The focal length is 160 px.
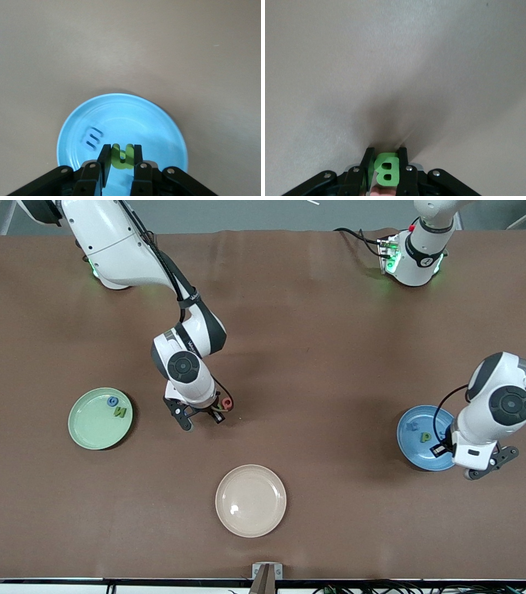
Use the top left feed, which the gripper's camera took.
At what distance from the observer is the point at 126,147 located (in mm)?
155

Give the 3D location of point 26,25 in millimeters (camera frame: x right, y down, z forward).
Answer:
(-178, -126, 265)

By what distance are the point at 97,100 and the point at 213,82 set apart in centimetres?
17.6

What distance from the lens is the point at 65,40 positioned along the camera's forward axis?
10.18 inches

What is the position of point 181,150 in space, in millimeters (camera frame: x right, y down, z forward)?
(73, 74, 229)

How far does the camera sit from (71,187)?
0.348ft

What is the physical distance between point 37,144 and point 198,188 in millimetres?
285

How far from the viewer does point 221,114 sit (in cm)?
23.8

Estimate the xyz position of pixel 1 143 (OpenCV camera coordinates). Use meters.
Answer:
(-0.244, 0.081, 0.292)

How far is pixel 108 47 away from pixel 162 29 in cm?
8.8

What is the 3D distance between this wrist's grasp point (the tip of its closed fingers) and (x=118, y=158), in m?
0.017

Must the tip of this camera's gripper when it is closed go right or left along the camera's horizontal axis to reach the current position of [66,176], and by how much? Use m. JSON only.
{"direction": "left", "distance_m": 0.033}

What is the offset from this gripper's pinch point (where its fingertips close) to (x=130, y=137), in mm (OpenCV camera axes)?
(9, -2, 91)

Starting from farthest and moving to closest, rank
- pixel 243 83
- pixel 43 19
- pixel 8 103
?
pixel 8 103
pixel 43 19
pixel 243 83

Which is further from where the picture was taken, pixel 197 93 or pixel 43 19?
pixel 43 19

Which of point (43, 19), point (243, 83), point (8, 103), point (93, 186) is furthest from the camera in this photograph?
point (8, 103)

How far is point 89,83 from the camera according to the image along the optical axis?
26.0cm

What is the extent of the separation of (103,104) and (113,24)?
4.97 inches

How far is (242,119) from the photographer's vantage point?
235mm

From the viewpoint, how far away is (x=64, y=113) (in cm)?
27.1

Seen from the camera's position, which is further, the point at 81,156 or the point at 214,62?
the point at 81,156

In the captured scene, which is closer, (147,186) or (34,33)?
(147,186)

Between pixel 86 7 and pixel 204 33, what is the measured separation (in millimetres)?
188

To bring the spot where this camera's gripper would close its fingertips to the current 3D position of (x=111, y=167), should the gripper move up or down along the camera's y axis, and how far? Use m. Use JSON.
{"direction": "down", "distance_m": 0.052}

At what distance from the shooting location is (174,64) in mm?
240

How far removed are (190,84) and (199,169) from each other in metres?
0.136

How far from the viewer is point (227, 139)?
240 millimetres
